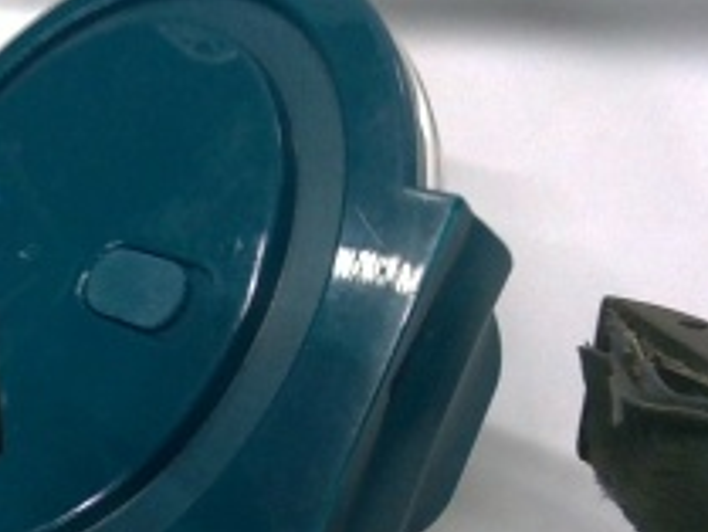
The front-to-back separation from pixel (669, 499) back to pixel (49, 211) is 5 centimetres.
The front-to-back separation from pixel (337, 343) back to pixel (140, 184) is 3 centimetres.
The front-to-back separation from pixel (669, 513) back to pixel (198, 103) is 4 centimetres.
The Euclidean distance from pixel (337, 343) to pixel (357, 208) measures 2 centimetres.
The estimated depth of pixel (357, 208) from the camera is 10 centimetres.
